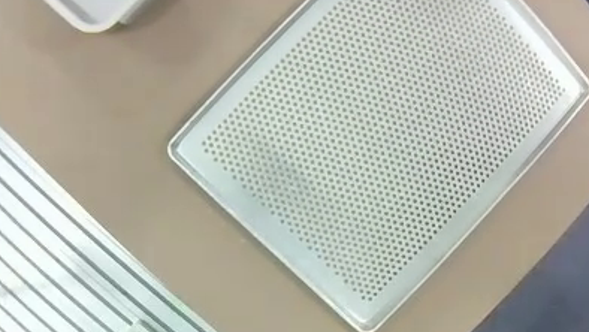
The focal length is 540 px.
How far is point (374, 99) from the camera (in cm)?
56.8
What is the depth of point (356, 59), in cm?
55.9
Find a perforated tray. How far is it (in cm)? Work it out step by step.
Pixel: (386, 115)
Endpoints: (287, 19), (486, 211)
Size in the image = √((486 − 287)² + (211 − 19)²) = 277 px
True size ≈ 30.7 cm
Distance = focal length × true size / size in the image = 540 × 30.7 / 277 = 59.8 cm
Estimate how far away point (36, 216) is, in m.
0.707
